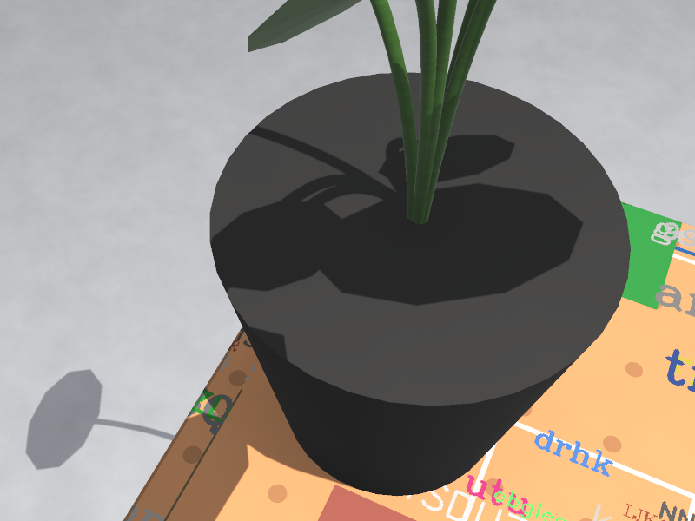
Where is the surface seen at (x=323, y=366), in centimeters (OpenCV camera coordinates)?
(-0.7, 3.0, 24.6)

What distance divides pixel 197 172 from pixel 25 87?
1.095ft

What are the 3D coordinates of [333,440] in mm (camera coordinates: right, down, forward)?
(-5, 60, 298)

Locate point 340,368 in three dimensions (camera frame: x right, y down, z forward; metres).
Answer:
(-0.002, 0.030, 0.246)

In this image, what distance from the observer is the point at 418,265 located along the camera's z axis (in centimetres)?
26.7

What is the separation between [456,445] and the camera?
285mm

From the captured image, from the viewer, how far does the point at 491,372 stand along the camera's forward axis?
0.247m

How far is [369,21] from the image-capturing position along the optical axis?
59.76 inches

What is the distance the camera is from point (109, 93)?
55.04 inches

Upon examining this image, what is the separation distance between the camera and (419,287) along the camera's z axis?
26.3cm

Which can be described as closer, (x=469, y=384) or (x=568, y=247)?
(x=469, y=384)

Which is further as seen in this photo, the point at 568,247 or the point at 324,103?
the point at 324,103

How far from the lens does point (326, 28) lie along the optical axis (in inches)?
59.22

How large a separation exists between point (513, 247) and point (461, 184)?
0.029m

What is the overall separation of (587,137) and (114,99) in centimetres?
73.9

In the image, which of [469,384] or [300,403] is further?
[300,403]

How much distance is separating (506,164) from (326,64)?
47.15 inches

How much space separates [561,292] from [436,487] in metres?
0.118

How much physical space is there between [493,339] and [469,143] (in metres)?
0.076

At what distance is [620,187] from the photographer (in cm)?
131.6

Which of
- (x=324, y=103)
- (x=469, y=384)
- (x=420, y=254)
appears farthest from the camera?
(x=324, y=103)

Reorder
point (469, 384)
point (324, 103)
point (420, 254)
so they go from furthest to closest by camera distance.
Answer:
point (324, 103) → point (420, 254) → point (469, 384)

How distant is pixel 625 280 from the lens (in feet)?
0.875
